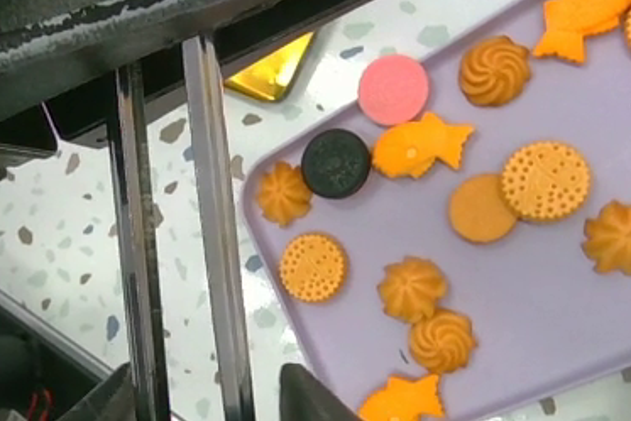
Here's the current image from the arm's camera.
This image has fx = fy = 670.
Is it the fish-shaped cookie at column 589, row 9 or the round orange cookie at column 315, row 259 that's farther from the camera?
round orange cookie

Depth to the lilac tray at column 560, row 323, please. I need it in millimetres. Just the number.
392

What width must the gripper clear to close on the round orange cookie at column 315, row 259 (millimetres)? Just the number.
46

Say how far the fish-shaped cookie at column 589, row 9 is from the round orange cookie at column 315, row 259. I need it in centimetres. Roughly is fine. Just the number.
21

